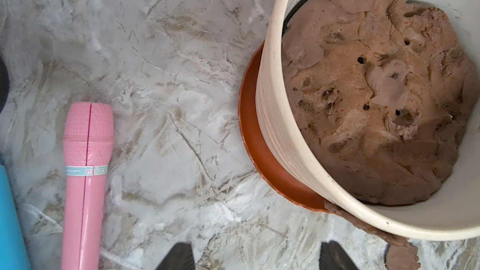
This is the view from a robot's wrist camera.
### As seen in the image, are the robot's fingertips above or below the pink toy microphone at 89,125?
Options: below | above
below

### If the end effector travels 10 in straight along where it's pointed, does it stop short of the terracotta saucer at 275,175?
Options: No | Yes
No

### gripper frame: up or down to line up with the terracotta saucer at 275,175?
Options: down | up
down

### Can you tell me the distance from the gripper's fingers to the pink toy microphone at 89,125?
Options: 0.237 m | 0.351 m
0.237 m

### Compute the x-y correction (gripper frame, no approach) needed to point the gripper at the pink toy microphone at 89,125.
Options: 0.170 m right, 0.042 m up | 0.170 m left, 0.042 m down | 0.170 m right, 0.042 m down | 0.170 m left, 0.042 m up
0.170 m left, 0.042 m down

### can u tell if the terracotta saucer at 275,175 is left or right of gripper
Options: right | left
right

